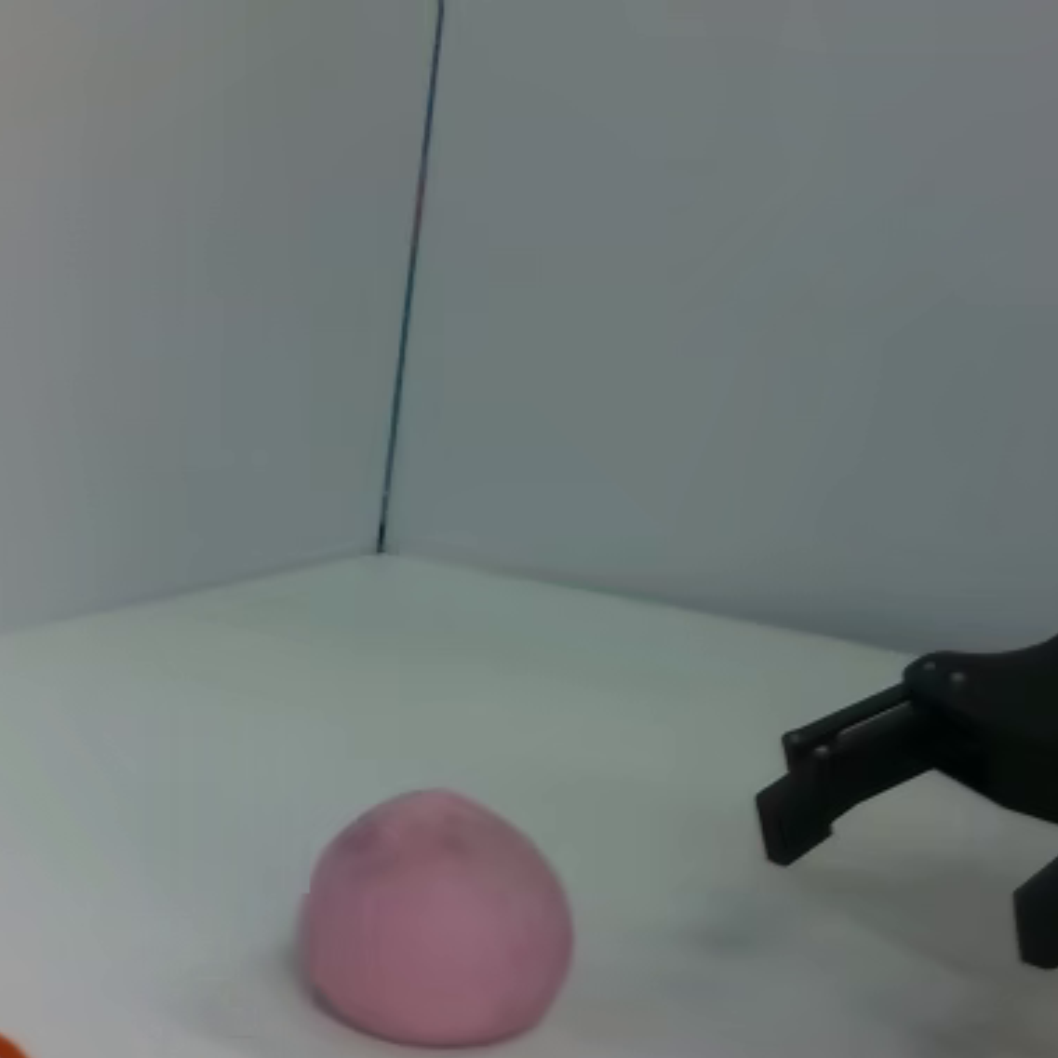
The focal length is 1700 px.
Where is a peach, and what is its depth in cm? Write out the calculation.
Pixel: (436, 917)
Opposite edges: (311, 883), (570, 962)
Apparent size = √((570 - 311)² + (962 - 883)²) = 271 px
Real size ≈ 6.0 cm
Distance = focal length × real size / apparent size = 1700 × 6.0 / 271 = 37.6 cm
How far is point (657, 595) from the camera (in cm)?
82.6
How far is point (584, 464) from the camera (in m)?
0.825
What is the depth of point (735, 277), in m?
0.777
